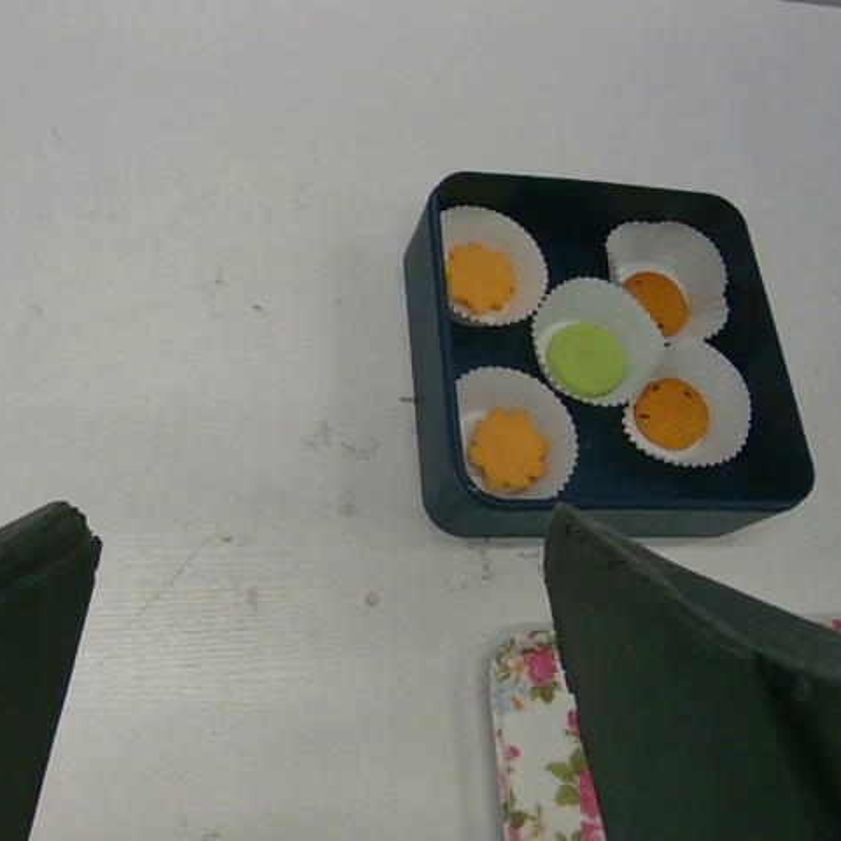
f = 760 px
> Tell me if the gripper is on the right or left side of the green round @ <586, 354> as shown in the photo.
left
> What direction should the gripper shift laterally to get farther from the dark box @ <710, 503>?
left
> Along the image's horizontal axis, which side of the jaws does the orange round @ <654, 288> fall on?
right
> Down or up in the picture: which way must the green round @ <586, 354> go to end up at the dark box @ <710, 503>?
down
> To get to the dark box @ <710, 503>, does the orange round @ <654, 288> need to travel up or down in the frame?
down
